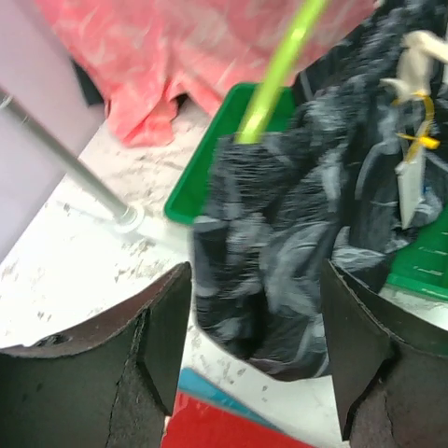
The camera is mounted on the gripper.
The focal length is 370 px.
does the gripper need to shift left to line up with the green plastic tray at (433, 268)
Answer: Nope
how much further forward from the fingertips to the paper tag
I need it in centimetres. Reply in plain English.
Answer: That'd be 17.4 cm.
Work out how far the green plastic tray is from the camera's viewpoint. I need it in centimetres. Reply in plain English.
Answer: I'd estimate 41.6 cm.
